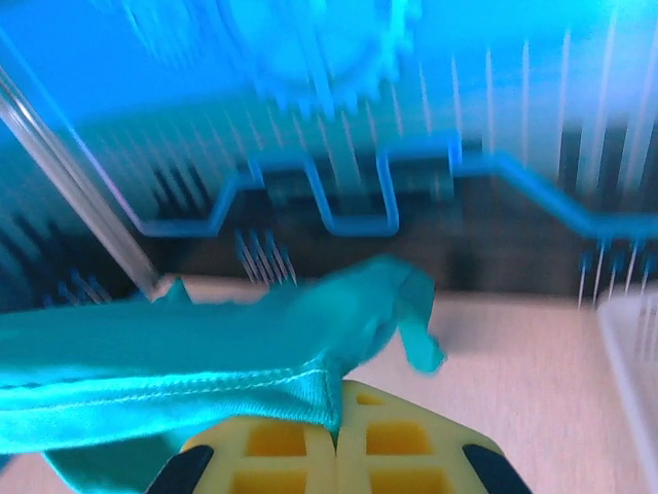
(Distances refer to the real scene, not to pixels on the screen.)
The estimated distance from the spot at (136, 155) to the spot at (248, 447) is 31.2 inches.
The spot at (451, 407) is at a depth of 21.7 inches.
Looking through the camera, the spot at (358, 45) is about 18.9 inches away.
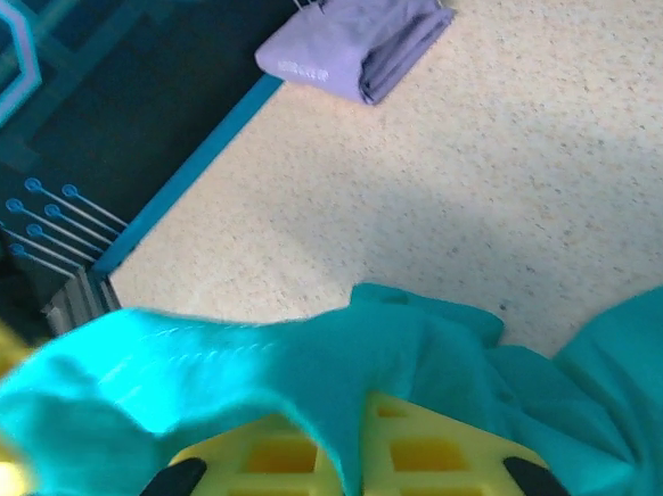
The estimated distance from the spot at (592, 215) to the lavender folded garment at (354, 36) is 12.9 inches.
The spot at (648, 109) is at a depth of 13.2 inches.
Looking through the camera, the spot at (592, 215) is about 12.6 inches away.
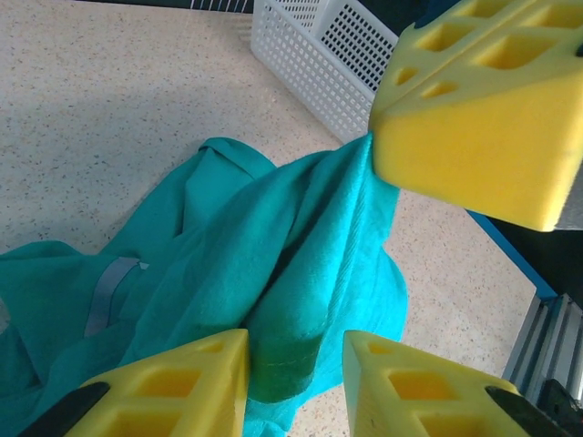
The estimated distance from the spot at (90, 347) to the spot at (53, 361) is 1.1 inches.
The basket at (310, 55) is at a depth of 19.3 inches.
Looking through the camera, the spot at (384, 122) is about 2.9 inches away.
